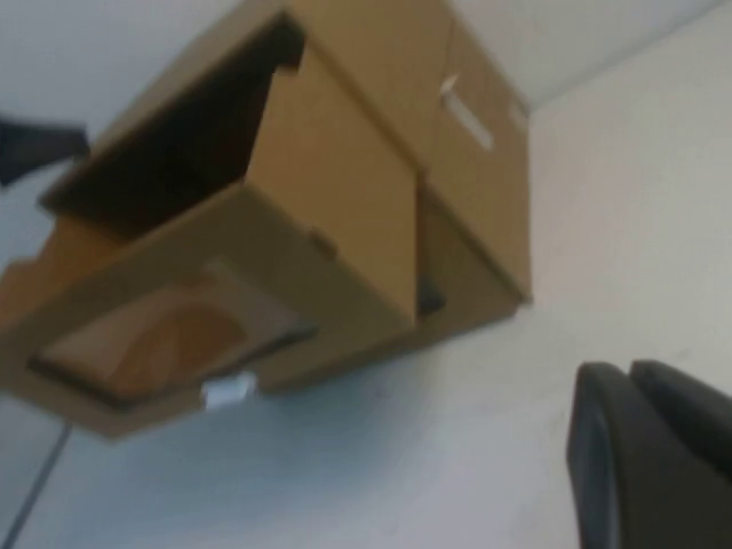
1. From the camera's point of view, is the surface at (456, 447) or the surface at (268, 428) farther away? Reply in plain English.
I think the surface at (268, 428).
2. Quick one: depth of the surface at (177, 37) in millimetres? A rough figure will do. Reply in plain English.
It's 678 mm away.
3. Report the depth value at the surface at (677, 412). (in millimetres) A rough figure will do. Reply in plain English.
90 mm, roughly.
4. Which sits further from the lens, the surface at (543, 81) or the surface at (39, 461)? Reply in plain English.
The surface at (39, 461) is the more distant one.
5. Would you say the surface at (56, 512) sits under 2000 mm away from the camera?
Yes
